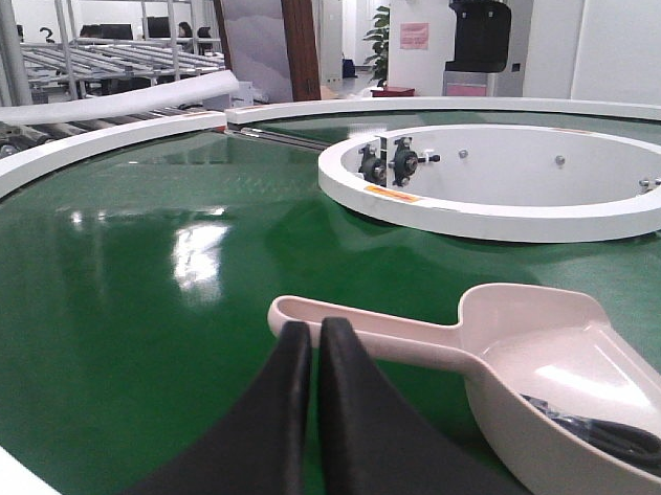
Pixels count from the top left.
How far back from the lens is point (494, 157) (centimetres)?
113.7

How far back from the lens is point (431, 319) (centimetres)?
46.9

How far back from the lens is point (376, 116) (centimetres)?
155.6

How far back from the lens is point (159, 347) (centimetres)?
42.7

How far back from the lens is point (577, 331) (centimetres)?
44.5

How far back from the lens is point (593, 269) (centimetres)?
56.2

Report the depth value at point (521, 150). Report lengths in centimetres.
112.0

